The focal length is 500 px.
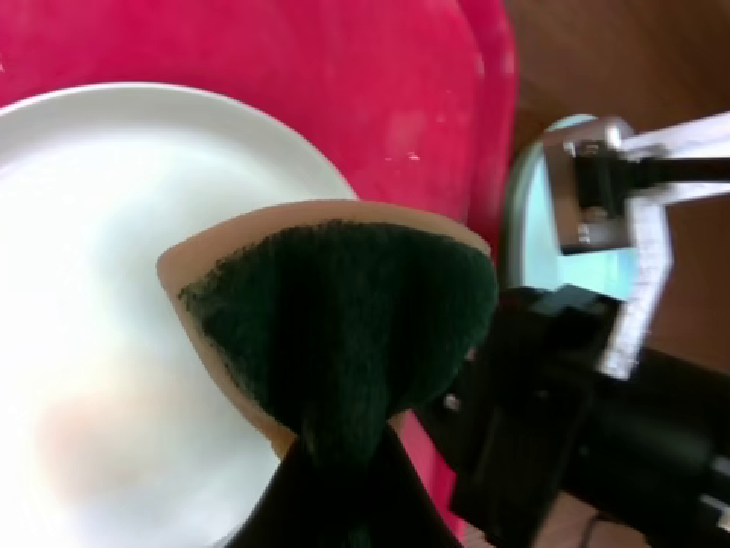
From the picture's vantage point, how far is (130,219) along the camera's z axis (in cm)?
16.4

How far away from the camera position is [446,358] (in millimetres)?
79

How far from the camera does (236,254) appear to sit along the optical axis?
68 millimetres

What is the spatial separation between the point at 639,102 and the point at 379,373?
0.47 meters

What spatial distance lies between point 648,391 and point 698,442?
0.02 meters

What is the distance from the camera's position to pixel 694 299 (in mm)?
564

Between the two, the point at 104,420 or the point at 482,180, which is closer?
the point at 104,420

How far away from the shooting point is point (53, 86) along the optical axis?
0.15 meters

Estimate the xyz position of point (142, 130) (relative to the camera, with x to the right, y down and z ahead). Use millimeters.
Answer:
(-75, -49, 164)

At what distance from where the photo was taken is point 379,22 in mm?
234

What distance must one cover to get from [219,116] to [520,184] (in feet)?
0.58

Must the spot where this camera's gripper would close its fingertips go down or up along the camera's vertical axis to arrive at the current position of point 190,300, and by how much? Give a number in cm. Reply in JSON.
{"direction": "up", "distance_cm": 3.0}

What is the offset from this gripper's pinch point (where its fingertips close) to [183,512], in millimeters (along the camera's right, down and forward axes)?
(-64, 55, 85)

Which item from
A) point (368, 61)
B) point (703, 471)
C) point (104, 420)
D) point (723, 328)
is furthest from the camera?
point (723, 328)

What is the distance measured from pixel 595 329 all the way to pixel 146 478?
162 millimetres

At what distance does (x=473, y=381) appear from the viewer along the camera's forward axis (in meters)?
0.17

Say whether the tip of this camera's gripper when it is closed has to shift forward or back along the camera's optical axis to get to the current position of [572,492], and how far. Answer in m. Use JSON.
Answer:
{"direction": "forward", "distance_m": 0.064}

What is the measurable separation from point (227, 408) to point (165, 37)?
0.451 feet

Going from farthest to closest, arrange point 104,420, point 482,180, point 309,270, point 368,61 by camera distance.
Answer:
point 482,180 → point 368,61 → point 104,420 → point 309,270

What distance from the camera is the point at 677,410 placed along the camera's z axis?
0.474ft

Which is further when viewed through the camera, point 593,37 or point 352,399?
point 593,37

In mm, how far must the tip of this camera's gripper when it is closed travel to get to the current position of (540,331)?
88

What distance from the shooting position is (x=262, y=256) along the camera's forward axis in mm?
68

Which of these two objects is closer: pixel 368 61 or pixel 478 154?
pixel 368 61

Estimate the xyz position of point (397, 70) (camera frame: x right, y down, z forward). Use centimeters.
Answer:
(1.6, -10.0, 24.3)

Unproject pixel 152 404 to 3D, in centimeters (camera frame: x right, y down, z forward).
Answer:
(-7.5, 4.6, 17.1)

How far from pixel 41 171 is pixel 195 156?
0.05 m
